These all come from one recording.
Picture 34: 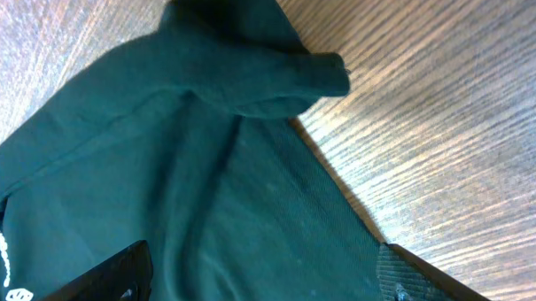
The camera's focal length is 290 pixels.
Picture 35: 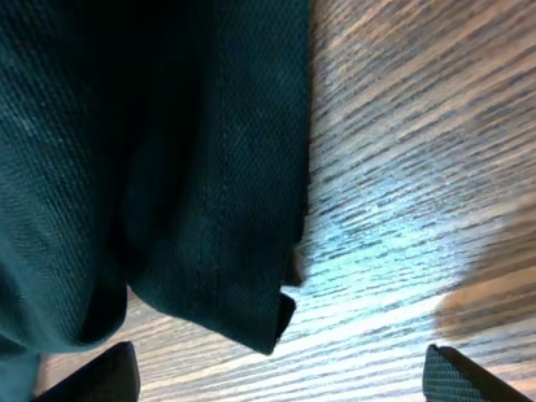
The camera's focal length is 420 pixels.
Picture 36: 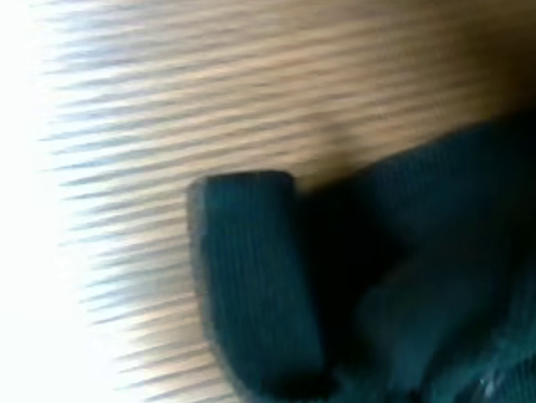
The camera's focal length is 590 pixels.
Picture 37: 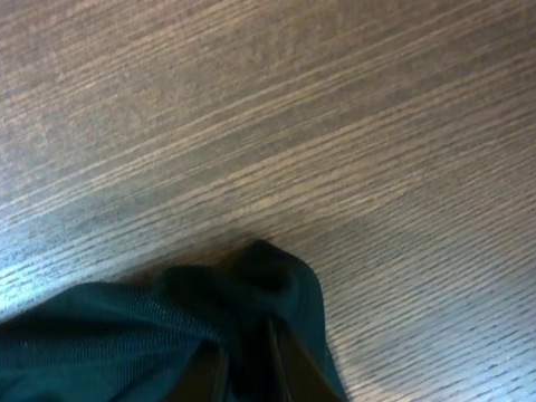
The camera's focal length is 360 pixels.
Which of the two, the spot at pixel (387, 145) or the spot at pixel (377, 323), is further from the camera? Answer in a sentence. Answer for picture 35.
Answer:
Given the spot at pixel (387, 145) and the spot at pixel (377, 323), the farther one from the lens is the spot at pixel (377, 323).
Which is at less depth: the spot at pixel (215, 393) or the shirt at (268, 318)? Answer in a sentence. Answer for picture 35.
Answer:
In the comparison between the spot at pixel (215, 393) and the shirt at (268, 318), the closer to the camera is the shirt at (268, 318).
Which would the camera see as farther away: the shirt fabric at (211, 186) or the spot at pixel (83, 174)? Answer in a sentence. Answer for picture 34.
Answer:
Comparing the spot at pixel (83, 174) and the shirt fabric at (211, 186), the more distant object is the spot at pixel (83, 174).
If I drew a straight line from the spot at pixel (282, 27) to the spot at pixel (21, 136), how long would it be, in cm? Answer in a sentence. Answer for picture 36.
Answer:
distance from the spot at pixel (282, 27) to the spot at pixel (21, 136) is roughly 4.0 cm
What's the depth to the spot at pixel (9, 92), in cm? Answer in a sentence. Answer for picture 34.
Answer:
The scene depth at the spot at pixel (9, 92) is 23.3 cm.
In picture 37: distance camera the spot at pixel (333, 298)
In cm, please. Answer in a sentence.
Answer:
The distance between the lens and the spot at pixel (333, 298) is 14.8 cm.
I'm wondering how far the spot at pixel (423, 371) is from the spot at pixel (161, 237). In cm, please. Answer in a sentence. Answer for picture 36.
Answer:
The real-world distance between the spot at pixel (161, 237) and the spot at pixel (423, 371) is approximately 4.9 cm.
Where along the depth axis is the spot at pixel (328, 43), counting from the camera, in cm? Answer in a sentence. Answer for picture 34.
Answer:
From where the picture was taken, the spot at pixel (328, 43) is about 12.6 cm away.
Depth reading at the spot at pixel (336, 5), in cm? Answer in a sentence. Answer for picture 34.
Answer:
The spot at pixel (336, 5) is at a depth of 11.9 cm.
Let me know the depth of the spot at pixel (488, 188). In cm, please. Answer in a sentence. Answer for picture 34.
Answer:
Relative to the camera, the spot at pixel (488, 188) sits at a depth of 12.0 cm.
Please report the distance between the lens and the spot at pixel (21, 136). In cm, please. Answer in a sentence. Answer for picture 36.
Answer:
The camera's distance to the spot at pixel (21, 136) comes out to 9.0 cm.
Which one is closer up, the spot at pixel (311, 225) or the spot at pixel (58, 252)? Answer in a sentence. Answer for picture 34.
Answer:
In the comparison between the spot at pixel (311, 225) and the spot at pixel (58, 252), the closer to the camera is the spot at pixel (311, 225).
